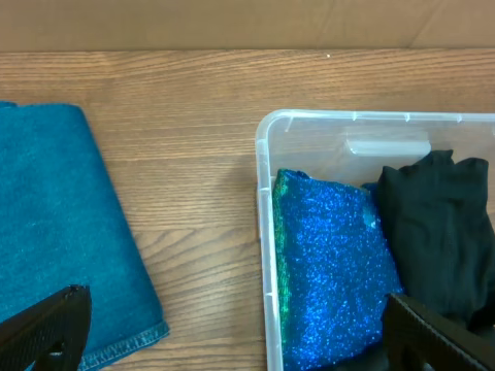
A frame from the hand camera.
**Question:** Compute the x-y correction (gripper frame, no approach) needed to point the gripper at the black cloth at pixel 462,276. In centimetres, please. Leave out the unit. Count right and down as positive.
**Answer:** (21.5, 14.3)

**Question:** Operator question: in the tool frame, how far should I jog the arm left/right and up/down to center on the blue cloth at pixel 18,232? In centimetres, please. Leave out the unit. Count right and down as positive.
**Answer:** (-20.9, 10.8)

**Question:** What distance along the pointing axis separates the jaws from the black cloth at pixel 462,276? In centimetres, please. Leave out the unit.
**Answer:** 17.4

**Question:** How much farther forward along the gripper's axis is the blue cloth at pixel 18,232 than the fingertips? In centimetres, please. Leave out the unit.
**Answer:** 19.6

